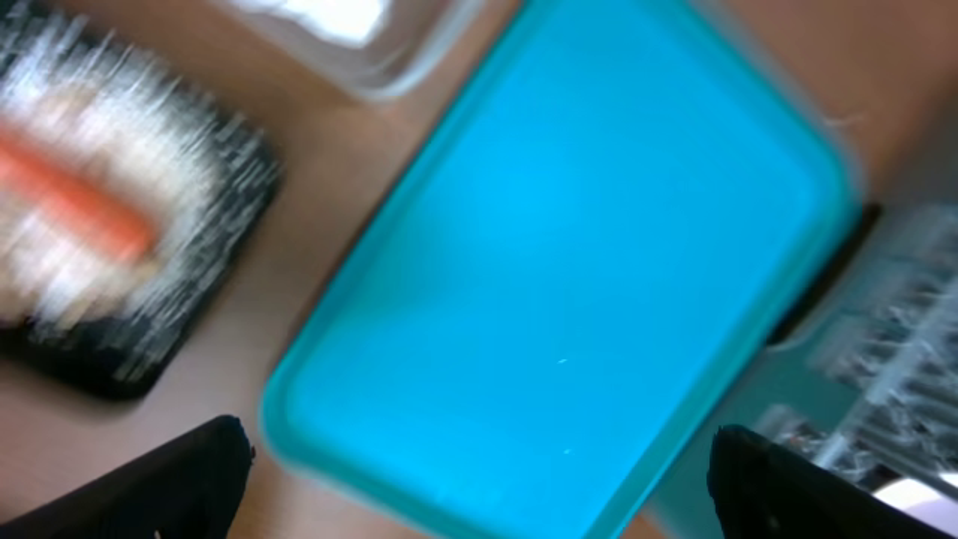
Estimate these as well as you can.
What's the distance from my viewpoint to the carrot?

about 0.276 m

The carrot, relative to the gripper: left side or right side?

left

